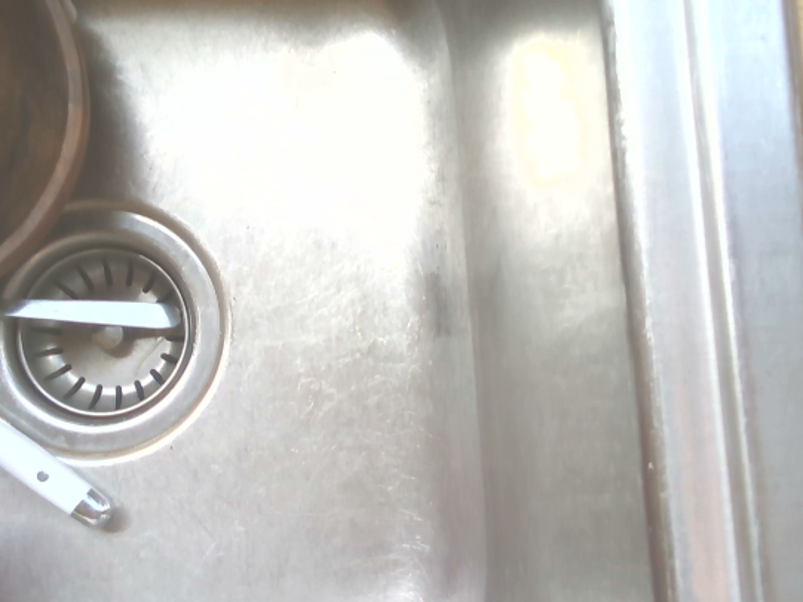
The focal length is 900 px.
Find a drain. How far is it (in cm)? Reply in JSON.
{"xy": [88, 369], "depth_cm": 42.6}
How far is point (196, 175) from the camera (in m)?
0.426
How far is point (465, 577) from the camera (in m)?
0.416
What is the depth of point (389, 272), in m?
0.423
